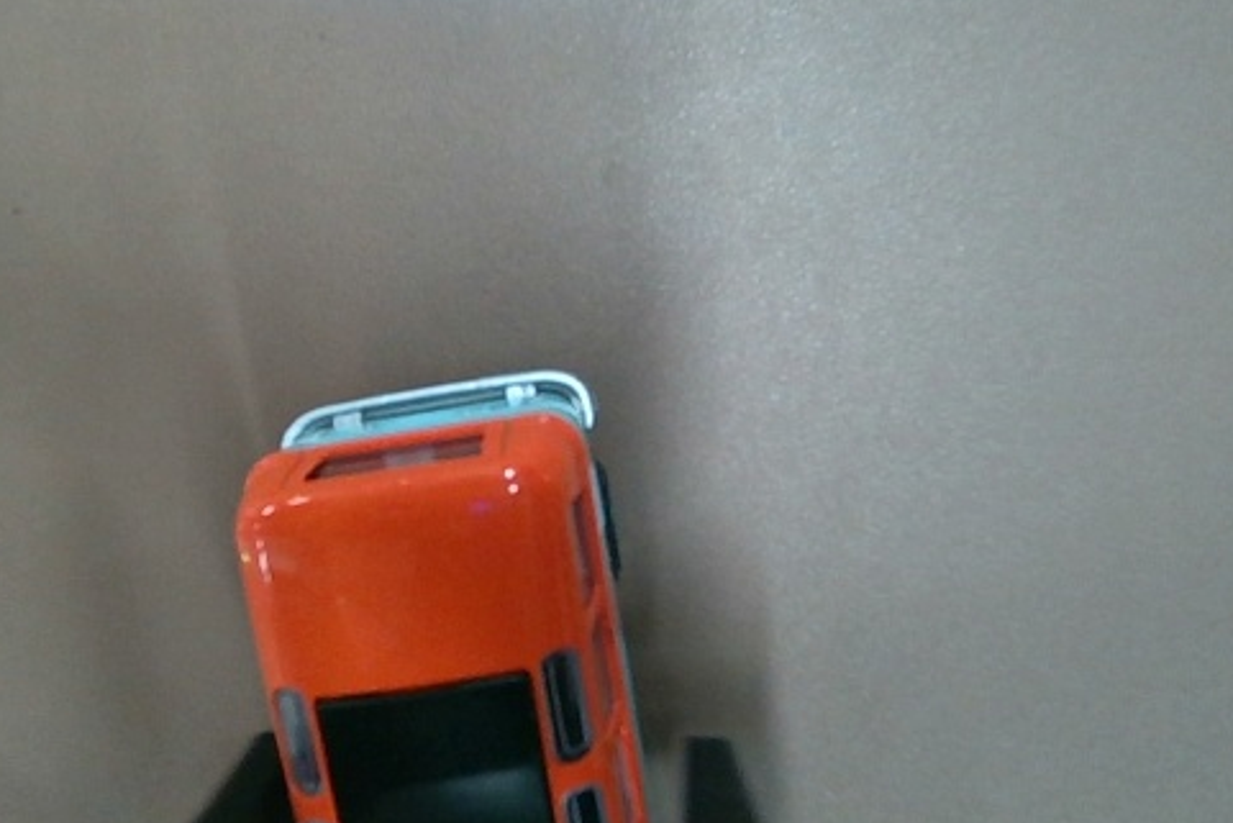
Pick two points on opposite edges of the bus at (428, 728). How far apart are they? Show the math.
Physical span ≈ 4.7 cm
Edges: (280, 753), (631, 695)
Span in the image = √((631 − 280)² + (753 − 695)²) = 356 px
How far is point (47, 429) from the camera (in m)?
0.163
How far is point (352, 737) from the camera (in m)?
0.124
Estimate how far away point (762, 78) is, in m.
0.153
